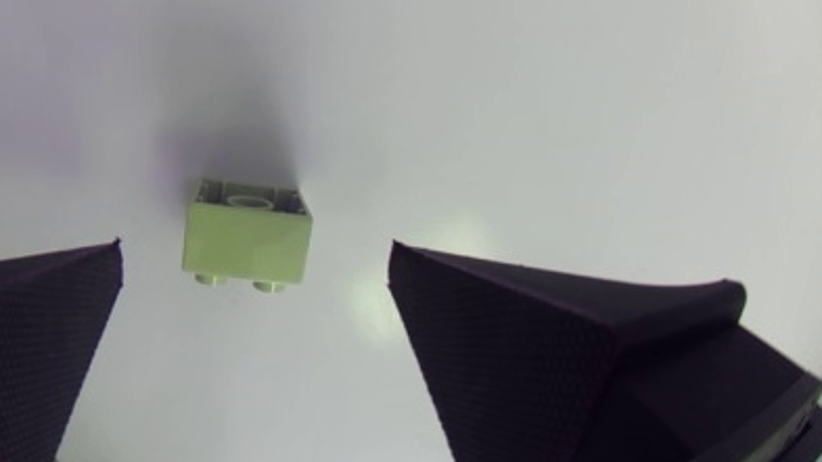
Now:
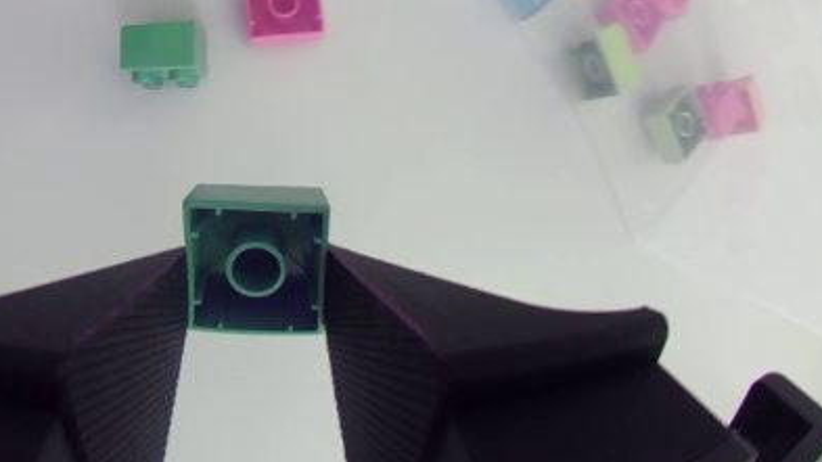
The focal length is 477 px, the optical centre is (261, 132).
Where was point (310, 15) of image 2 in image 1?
out of view
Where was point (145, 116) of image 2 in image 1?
out of view
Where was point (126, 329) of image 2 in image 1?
on the gripper
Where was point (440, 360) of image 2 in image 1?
on the gripper
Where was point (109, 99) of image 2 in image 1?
out of view
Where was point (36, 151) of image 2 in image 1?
out of view
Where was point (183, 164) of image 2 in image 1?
out of view
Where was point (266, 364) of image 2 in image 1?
out of view
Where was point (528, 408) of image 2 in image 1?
on the gripper
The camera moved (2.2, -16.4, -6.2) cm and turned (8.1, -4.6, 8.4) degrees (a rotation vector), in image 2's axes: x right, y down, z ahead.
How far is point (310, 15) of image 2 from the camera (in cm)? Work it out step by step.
Match in image 1: out of view, so can't triangulate
Depth ≈ 19.7 cm
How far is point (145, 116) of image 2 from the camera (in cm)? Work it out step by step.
Match in image 1: out of view, so can't triangulate
Depth ≈ 21.6 cm
